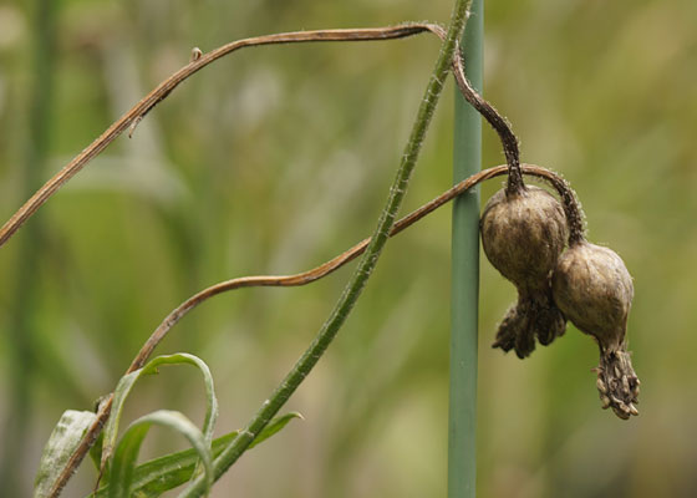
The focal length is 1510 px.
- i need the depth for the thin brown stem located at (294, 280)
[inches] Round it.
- 8in
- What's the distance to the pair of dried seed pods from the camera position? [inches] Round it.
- 8in
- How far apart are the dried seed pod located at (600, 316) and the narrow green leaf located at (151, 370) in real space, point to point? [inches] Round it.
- 2in
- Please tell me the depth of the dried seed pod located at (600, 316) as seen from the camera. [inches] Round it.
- 8in
